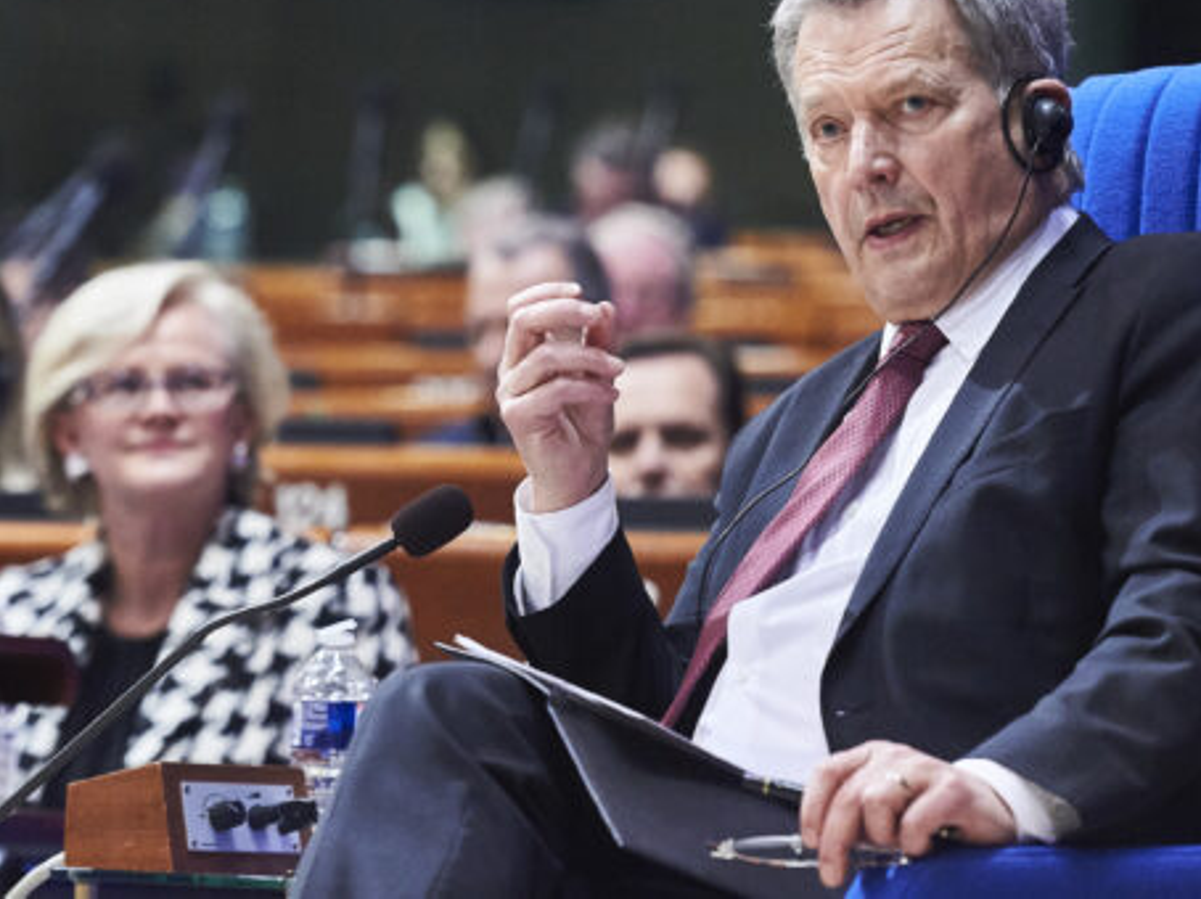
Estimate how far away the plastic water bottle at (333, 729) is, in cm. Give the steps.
Edge pixels: (354, 621), (323, 817)
True size: about 18.1 cm
Size in pixels = sqrt((354 - 323)^2 + (817 - 621)^2) = 198 px
Focal length: about 4900 px
Distance from the camera = focal length * true size / size in pixels = 4900 * 18.1 / 198 = 447.9 cm
